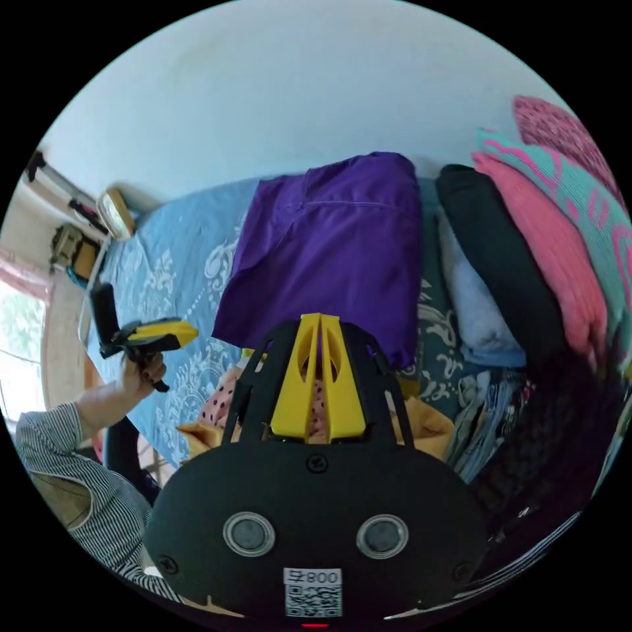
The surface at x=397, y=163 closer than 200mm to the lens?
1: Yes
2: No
2
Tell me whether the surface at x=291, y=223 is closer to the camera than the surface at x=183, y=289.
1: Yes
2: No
1
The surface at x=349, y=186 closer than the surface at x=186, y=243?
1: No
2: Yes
2
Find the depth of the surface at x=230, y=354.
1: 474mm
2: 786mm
1
